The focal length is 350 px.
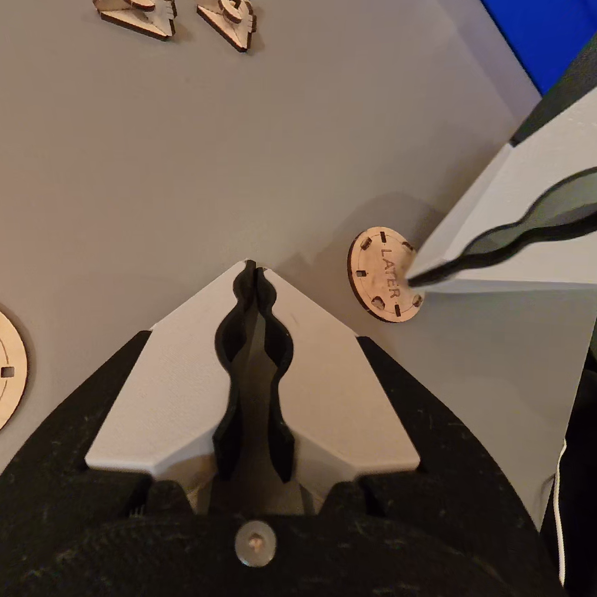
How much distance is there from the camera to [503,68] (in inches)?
12.87

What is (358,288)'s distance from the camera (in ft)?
0.591

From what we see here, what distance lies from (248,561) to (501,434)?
215 millimetres

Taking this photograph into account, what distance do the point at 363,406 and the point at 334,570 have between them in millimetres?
34

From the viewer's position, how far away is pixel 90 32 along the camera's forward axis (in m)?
0.137

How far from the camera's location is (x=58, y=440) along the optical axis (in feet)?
0.206

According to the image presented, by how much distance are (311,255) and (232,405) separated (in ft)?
0.362

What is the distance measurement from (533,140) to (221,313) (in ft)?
0.381

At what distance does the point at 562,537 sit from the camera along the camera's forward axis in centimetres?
20.0

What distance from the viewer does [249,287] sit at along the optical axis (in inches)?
4.82

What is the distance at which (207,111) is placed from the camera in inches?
6.26

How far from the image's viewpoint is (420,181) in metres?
0.231

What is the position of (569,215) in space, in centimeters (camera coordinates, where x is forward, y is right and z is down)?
(31.4, 21.8, -6.7)

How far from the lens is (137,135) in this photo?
139mm

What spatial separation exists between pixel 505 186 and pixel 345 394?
102 mm

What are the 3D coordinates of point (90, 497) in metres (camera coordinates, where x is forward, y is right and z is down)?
(0.055, -0.035, 0.034)

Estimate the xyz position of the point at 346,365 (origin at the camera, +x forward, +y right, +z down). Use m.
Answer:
(0.088, 0.011, 0.017)

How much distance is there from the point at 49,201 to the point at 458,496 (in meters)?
0.144
